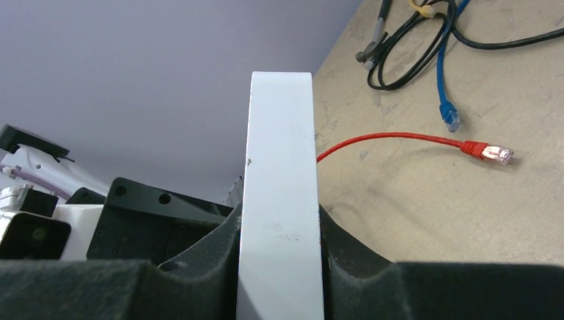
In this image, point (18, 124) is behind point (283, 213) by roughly 548 millimetres.
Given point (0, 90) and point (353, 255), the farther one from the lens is point (0, 90).
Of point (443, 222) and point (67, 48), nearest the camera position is point (443, 222).
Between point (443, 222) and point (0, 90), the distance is 790 millimetres.
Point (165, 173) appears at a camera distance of 750 millimetres.
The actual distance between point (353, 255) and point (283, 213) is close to 23 millimetres.
